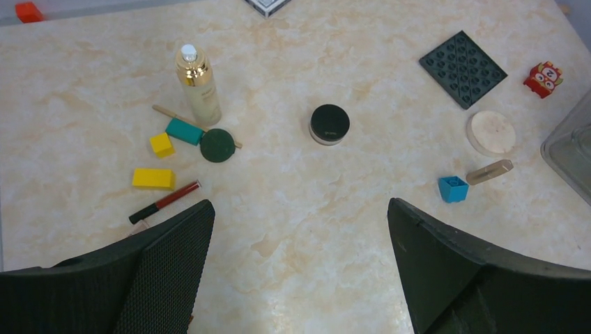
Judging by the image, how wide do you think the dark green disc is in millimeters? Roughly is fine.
50 millimeters
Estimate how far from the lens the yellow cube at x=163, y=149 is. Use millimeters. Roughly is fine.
430 millimeters
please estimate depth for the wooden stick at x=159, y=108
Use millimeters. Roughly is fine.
470 millimeters
